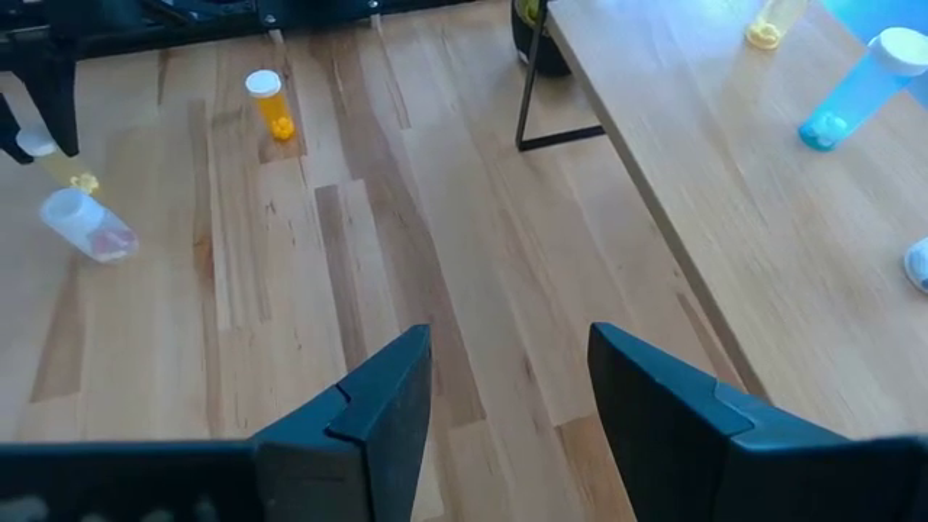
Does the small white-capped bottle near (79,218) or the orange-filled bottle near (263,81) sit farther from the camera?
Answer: orange-filled bottle
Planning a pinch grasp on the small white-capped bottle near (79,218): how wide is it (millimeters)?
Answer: 34
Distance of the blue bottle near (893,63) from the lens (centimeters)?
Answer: 21.7
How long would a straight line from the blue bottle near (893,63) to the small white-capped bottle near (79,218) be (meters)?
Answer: 0.487
